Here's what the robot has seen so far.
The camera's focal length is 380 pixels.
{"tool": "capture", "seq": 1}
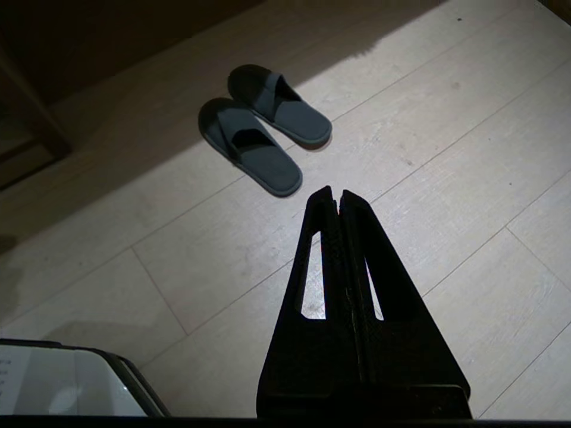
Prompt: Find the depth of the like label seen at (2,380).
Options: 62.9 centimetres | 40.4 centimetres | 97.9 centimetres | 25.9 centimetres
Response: 40.4 centimetres

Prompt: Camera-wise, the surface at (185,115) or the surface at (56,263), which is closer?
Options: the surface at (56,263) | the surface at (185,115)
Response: the surface at (56,263)

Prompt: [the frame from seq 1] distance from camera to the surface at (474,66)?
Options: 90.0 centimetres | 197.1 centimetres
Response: 90.0 centimetres

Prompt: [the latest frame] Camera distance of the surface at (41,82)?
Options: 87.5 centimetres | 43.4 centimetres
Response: 87.5 centimetres

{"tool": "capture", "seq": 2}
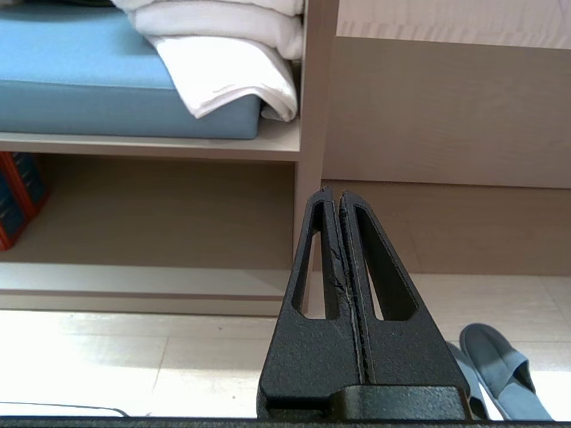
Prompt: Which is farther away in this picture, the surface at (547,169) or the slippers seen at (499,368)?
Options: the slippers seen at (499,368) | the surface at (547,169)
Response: the surface at (547,169)

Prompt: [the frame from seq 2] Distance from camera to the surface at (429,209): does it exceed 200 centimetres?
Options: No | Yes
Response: No

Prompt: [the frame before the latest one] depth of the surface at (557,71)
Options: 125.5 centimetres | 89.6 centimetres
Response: 89.6 centimetres

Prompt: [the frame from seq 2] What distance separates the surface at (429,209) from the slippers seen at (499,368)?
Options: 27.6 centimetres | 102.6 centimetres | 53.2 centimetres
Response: 53.2 centimetres

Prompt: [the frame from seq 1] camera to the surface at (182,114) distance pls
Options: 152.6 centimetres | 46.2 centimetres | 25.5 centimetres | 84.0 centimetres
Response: 84.0 centimetres

